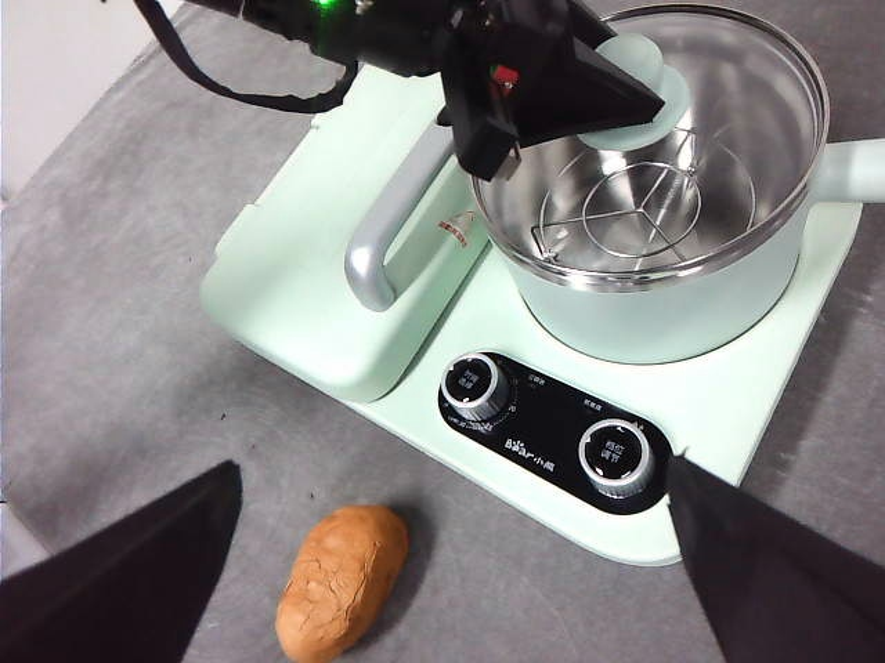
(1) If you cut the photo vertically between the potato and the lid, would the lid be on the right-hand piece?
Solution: Yes
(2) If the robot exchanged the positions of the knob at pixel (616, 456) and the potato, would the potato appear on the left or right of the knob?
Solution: Right
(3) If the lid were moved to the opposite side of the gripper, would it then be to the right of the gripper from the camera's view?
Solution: No
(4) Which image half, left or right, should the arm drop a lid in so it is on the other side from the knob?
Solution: Left
